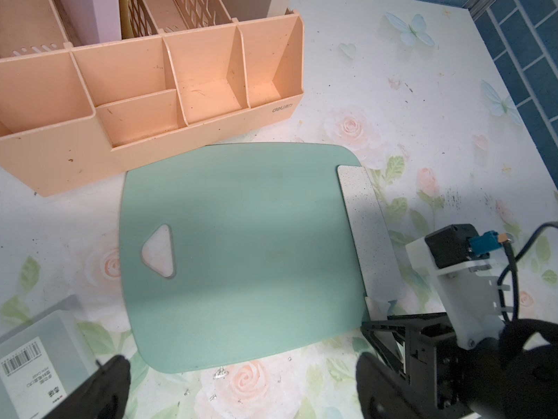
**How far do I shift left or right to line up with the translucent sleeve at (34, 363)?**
For the translucent sleeve at (34, 363): 17.6 centimetres left.

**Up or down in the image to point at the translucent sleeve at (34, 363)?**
Shift down, then it points at the translucent sleeve at (34, 363).

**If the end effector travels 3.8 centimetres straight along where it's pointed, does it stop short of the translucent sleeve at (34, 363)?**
yes

